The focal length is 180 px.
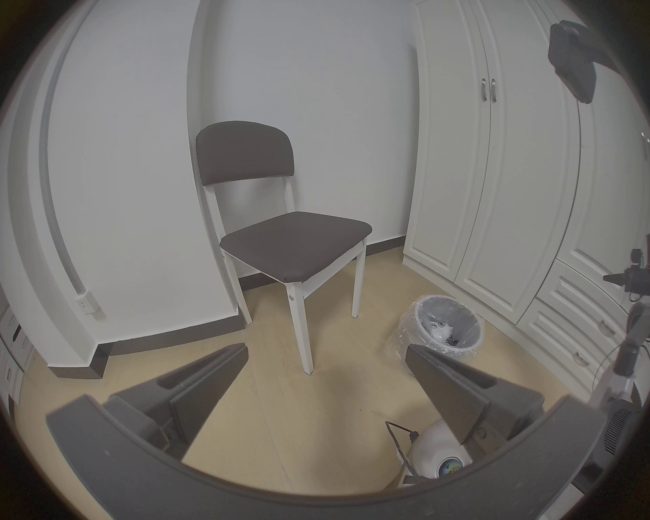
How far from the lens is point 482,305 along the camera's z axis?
0.686 m

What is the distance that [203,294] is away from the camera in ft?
1.888

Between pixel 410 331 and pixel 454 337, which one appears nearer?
pixel 410 331

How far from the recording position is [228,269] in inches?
23.03

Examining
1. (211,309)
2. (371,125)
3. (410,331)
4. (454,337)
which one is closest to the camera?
(410,331)

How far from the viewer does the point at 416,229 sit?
988 mm

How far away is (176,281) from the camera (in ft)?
1.662

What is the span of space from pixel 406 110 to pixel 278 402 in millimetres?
1667

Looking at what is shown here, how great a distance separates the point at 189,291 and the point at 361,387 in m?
0.698

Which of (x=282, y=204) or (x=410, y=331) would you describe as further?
(x=282, y=204)

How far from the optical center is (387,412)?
418mm

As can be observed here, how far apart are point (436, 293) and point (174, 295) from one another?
126.5 centimetres

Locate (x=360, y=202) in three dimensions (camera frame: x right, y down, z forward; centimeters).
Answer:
(22.1, -36.3, 104.6)

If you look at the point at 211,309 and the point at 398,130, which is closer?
the point at 211,309

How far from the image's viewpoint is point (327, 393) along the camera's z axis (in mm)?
487

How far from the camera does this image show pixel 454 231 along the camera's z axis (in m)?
0.766

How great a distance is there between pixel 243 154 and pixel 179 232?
1.065ft

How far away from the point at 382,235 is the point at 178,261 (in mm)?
1223

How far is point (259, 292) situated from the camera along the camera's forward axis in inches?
36.82

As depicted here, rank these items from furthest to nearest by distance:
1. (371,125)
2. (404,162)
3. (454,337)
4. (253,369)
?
(404,162) > (371,125) > (253,369) > (454,337)

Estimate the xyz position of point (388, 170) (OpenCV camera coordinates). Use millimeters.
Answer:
(414, -590, 1030)

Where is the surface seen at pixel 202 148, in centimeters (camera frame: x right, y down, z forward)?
(-35.3, -32.4, 38.7)

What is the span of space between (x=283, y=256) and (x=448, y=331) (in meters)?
0.595
